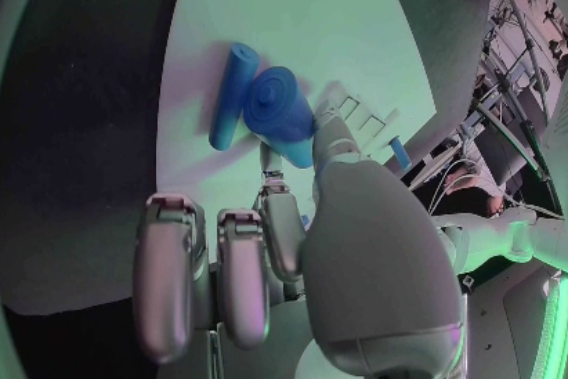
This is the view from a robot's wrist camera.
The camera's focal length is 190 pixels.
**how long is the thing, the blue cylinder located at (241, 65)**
About 5.0 centimetres.

